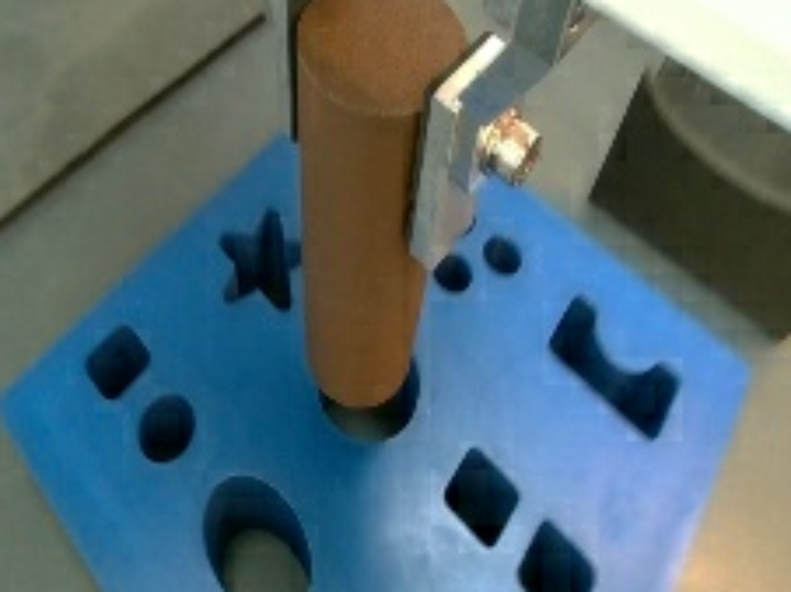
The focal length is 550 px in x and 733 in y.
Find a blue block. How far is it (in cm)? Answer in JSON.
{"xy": [516, 551], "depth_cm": 19.7}
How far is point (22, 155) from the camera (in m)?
0.324
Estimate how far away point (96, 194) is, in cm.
33.5
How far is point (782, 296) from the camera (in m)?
0.288
